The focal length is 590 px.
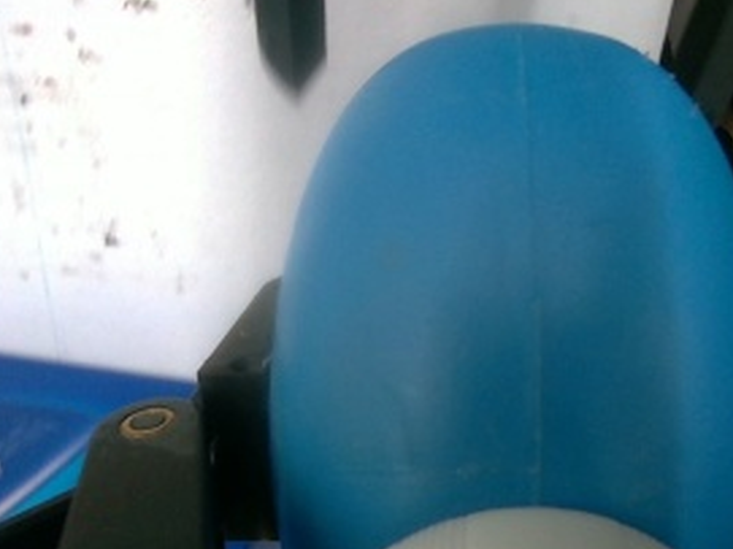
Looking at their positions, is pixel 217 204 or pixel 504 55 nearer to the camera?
pixel 504 55

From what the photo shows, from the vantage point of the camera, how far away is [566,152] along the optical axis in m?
0.07

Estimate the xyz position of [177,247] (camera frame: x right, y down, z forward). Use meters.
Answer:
(-0.097, -0.014, 0.315)

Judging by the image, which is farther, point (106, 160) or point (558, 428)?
point (106, 160)

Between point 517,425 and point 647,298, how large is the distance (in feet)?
0.07

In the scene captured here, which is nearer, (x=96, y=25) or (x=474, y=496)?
(x=474, y=496)

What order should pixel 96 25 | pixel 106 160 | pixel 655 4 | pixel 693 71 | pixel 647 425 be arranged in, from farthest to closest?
pixel 106 160
pixel 96 25
pixel 655 4
pixel 693 71
pixel 647 425

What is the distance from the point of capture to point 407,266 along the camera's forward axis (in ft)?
0.22

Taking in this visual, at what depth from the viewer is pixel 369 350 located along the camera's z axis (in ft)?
0.22

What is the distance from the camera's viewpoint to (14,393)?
0.32 m

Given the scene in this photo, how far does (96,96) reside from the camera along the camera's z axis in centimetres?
29.4

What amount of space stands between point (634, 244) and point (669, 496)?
0.090 ft

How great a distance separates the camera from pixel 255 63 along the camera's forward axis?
276 millimetres

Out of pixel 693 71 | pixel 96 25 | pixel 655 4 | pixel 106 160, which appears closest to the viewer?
pixel 693 71

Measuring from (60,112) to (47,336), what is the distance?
0.419 feet

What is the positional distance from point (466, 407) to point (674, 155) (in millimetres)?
39

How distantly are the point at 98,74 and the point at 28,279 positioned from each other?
0.12m

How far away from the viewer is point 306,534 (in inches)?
2.74

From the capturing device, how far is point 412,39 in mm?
260

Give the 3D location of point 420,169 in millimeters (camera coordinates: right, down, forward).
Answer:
(7, -13, 70)

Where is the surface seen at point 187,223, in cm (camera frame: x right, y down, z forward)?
(-8.9, -2.6, 30.9)

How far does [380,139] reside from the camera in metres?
0.07

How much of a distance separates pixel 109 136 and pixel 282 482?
270 millimetres
